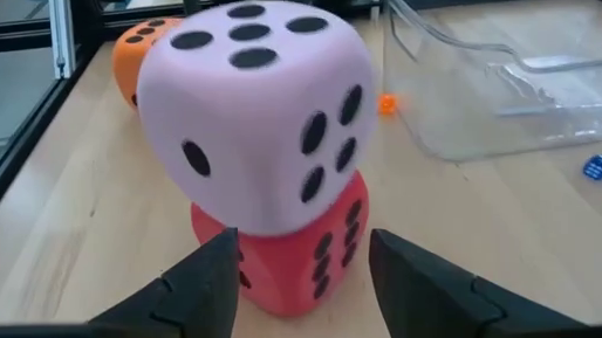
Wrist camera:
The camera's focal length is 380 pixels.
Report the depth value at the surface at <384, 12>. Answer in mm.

567 millimeters

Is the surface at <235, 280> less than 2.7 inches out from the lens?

no

